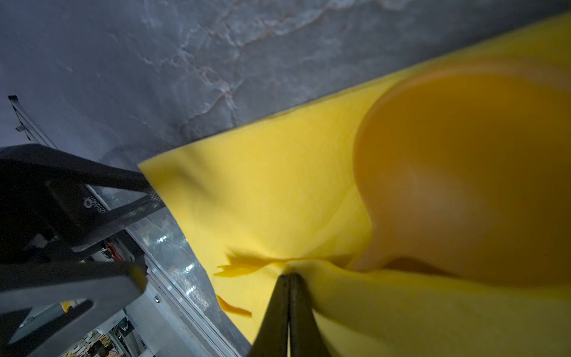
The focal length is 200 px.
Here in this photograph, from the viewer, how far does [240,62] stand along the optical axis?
71mm

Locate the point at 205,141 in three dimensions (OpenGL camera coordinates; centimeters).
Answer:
(-3.9, 1.3, -9.5)

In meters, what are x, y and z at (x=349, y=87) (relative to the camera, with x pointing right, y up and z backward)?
(0.017, 0.021, -0.055)

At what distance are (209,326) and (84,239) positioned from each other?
142mm

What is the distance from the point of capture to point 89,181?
0.120 meters

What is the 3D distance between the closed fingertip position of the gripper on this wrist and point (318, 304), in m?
0.021

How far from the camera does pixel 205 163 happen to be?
0.099 m

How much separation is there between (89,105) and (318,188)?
20.7 centimetres

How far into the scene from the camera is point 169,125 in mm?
109

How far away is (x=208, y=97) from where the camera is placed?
8.5 centimetres

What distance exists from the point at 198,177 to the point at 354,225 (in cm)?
8.2

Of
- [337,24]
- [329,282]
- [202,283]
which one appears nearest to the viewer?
[337,24]

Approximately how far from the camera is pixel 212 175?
99 mm

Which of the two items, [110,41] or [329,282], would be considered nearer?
[329,282]

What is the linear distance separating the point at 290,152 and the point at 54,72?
254 millimetres

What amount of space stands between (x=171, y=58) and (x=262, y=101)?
5.3 centimetres

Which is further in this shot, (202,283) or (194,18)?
(202,283)

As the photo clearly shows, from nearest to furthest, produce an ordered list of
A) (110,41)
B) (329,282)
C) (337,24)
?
(337,24), (329,282), (110,41)

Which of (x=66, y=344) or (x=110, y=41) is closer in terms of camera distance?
(x=66, y=344)

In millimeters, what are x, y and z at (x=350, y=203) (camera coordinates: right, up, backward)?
(20, -9, -64)

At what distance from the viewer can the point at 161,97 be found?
0.105 m

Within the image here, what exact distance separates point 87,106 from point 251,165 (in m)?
0.182

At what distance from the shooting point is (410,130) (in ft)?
0.156

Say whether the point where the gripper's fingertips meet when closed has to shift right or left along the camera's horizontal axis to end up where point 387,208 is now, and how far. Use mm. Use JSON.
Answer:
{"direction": "right", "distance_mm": 29}

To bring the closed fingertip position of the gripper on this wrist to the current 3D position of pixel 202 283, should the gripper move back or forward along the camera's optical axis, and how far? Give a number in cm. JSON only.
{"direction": "forward", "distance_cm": 7.2}

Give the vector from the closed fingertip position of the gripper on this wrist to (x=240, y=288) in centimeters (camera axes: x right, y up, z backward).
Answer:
(-2.7, -1.5, -2.5)

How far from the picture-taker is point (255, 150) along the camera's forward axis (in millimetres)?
79
